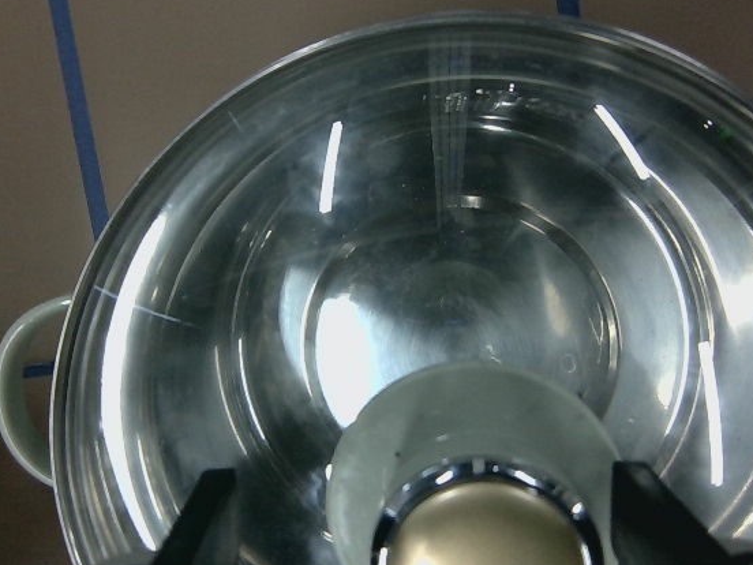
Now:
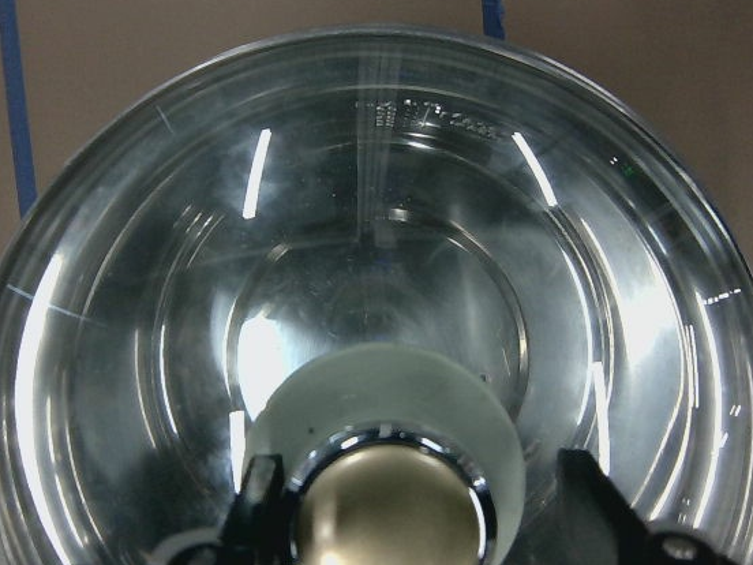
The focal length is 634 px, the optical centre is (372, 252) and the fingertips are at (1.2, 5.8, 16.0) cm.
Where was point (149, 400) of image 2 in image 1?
[232, 399]
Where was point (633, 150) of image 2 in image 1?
[732, 126]
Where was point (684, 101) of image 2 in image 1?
out of view
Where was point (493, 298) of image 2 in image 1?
[575, 282]
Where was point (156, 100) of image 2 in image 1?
[226, 106]
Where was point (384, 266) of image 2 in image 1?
[459, 256]
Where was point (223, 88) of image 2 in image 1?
[292, 89]
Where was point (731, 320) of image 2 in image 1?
out of view
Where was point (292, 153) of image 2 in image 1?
[363, 146]
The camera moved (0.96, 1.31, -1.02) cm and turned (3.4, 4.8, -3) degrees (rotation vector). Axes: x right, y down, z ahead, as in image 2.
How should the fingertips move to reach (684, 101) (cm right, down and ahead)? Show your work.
In image 1: out of view, so can't triangulate
Estimated depth ≈ 31.3 cm
Right of the camera = (x − centre x) × depth ÷ focal length = (684 − 372) × 31.3 ÷ 634 = 15.4 cm
Down from the camera = (y − centre y) × depth ÷ focal length = (101 − 252) × 31.3 ÷ 634 = -7.5 cm
Offset = (right, down, depth) − fingertips = (15.4, -7.5, 31.3) − (1.2, 5.8, 16.0) = (14.2, -13.3, 15.3) cm
Between the fingers? no
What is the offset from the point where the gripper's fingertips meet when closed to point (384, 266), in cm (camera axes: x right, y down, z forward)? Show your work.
In image 1: (459, 256)
Lens distortion: small
Without the rotation = (459, 256) rotated by (-3.4, -4.8, 3) degrees = (404, 297)
Disparity in y = 297 − 266 = 31 px
Pixels from centre = 297 − 252 = 45 px
Depth = (focal length × move down − pixels from centre × move ahead) ÷ disparity = (634 × 1.31 − 45 × (-1.02)) ÷ 31 = (830.54 − (-45.9)) ÷ 31 = 876.44 ÷ 31 = 28.3 cm
Right of the camera = (x − centre x) × depth ÷ focal length = (384 − 372) × 28.3 ÷ 634 = 0.5 cm
Down from the camera = (y − centre y) × depth ÷ focal length = (266 − 252) × 28.3 ÷ 634 = 0.6 cm
Offset = (right, down, depth) − fingertips = (0.5, 0.6, 28.3) − (1.2, 5.8, 16.0) = (-0.7, -5.2, 12.3) cm
Between the fingers? no
